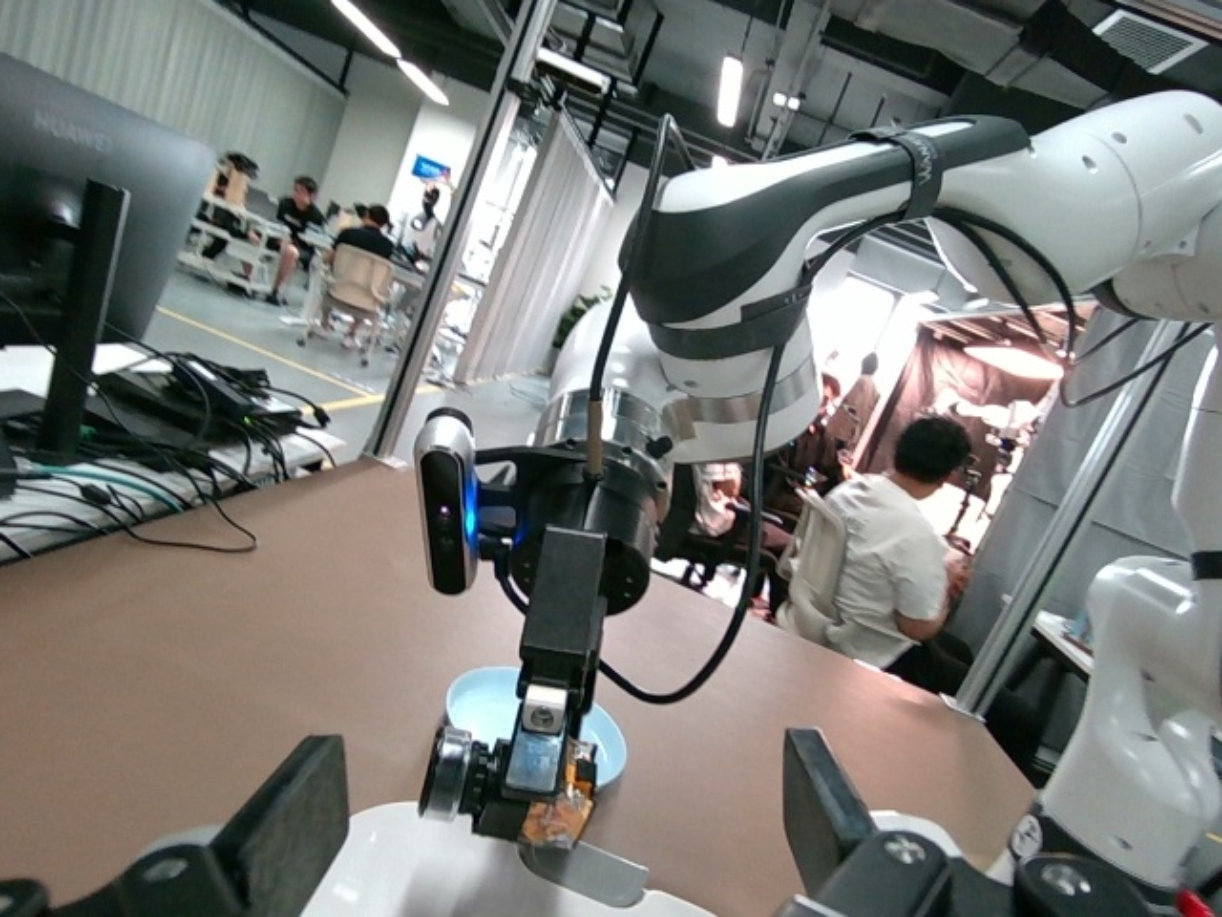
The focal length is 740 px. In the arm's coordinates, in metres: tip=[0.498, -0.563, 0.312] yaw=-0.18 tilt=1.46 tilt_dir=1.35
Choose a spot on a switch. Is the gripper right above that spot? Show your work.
Switch: pixel (554, 818)
Spot straight below the gripper: below the image
Error right in the image ≈ 0.032 m
Error up in the image ≈ 0.154 m
Image right, in the arm's axes = (cos(yaw), sin(yaw)) = (cos(-0.18), sin(-0.18)) = (0.984, -0.179)
Image up, in the arm's axes = (-sin(yaw), cos(yaw)) = (0.179, 0.984)
Move = error right × image right + error up × image up = 0.032 × (0.984, -0.179) + 0.154 × (0.179, 0.984) = (0.059, 0.146) m
Target = tip + move = (0.498, -0.563) + (0.059, 0.146) = (0.557, -0.417) m
Length of the move = √(0.059² + 0.146²) = 0.157 m
Lined up (within 0.02 m)? 0.157 ≥ 0.02, so no
